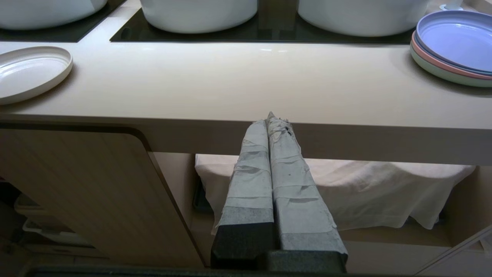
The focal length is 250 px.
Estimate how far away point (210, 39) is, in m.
0.592
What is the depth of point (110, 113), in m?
0.412
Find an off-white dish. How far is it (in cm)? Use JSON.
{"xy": [183, 16], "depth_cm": 56.8}
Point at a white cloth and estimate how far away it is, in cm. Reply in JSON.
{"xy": [376, 192], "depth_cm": 67.4}
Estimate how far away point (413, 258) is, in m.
0.823
